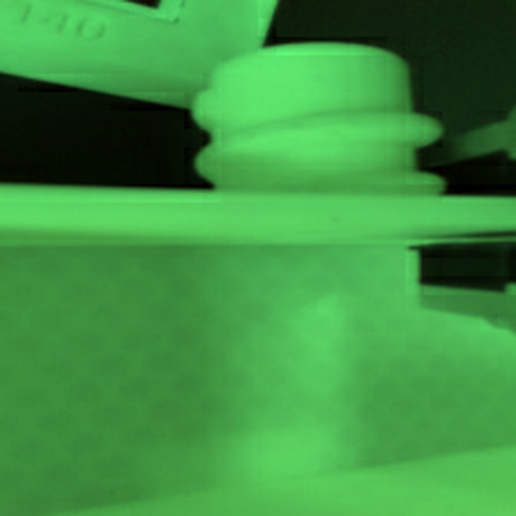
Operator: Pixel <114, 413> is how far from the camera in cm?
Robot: 8.4
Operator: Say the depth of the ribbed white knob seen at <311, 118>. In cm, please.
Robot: 5.6
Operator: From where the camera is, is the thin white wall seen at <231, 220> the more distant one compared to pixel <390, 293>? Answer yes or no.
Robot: no
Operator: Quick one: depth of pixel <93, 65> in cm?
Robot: 7.8
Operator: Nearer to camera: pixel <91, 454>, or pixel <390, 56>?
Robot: pixel <390, 56>
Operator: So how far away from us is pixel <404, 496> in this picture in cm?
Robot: 8.3
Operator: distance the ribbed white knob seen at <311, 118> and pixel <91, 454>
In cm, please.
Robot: 7.5
